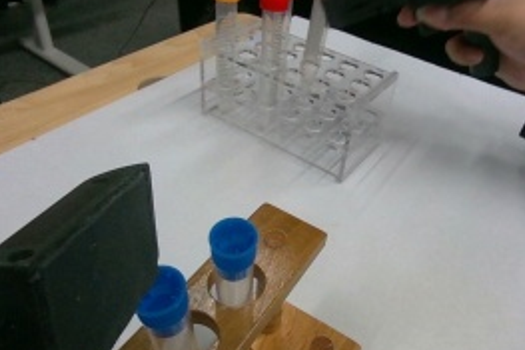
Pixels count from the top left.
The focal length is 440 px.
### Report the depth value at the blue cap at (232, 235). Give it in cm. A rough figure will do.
15

